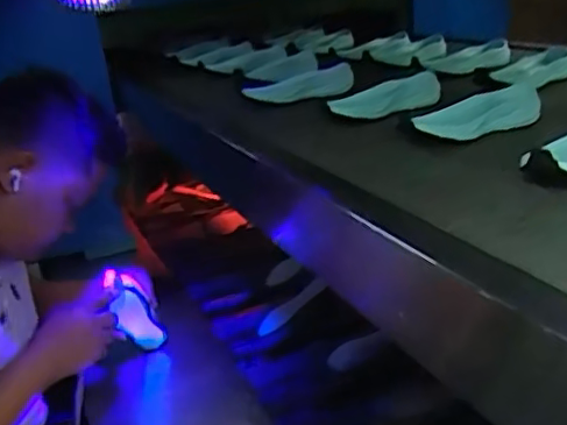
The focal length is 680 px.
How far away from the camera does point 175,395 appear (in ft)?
3.367

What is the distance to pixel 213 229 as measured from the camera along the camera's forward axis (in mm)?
1746

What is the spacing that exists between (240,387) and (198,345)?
7.08 inches

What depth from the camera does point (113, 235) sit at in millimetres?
1535

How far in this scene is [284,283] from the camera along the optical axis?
143.0cm

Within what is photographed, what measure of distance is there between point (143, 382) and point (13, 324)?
0.730 ft

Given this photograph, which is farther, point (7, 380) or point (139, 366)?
point (139, 366)

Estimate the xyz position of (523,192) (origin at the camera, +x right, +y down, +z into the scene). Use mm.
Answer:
(211, -17, 594)

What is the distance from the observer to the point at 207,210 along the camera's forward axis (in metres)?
1.878

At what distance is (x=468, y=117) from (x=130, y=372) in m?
0.676

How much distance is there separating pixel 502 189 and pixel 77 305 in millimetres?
627

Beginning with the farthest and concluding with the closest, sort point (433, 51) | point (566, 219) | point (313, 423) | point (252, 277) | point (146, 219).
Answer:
point (146, 219) → point (252, 277) → point (433, 51) → point (313, 423) → point (566, 219)

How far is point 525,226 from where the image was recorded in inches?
20.78

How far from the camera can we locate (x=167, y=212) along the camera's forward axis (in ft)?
6.292

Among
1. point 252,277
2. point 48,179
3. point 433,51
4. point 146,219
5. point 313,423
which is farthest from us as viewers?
point 146,219

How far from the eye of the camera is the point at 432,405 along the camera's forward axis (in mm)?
965

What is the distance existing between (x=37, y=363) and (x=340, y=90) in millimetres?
614

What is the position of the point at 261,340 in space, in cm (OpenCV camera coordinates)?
(-4.0, 23.5, 125.0)

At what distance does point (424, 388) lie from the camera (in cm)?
100.0

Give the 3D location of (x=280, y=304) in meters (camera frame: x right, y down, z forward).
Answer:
(-0.006, 0.178, 1.320)

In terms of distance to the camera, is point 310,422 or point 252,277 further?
point 252,277

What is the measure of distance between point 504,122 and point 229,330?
2.438 ft

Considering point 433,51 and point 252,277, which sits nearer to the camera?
point 433,51
